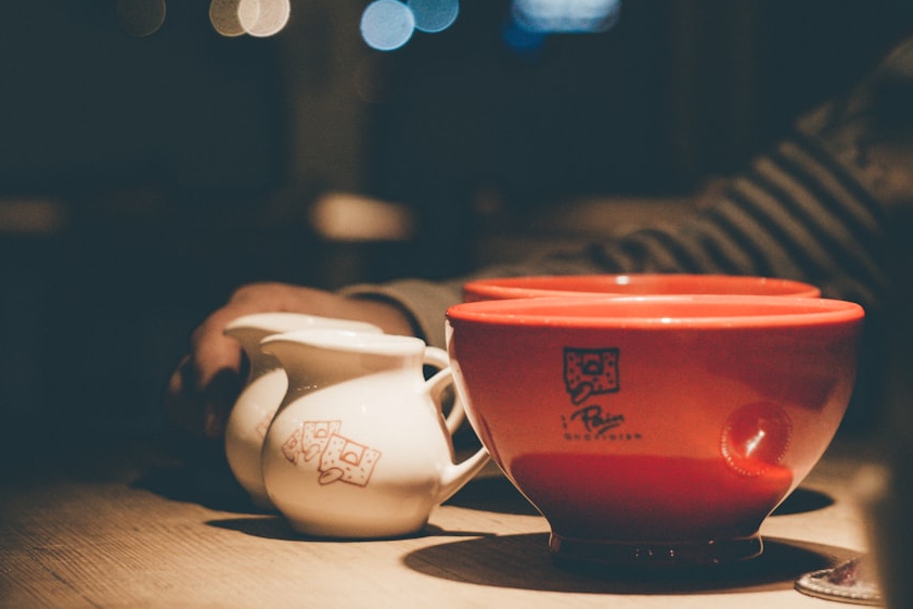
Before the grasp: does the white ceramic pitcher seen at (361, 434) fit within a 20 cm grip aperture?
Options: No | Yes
Yes
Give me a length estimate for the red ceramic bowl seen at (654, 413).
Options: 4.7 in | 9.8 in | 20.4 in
4.7 in
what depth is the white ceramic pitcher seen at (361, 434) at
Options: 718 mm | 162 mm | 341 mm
718 mm
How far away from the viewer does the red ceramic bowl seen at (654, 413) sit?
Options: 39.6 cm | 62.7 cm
62.7 cm
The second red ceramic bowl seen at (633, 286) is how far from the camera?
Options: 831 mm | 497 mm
831 mm
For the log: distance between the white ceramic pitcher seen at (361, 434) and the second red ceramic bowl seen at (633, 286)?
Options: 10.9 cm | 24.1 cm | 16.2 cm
16.2 cm
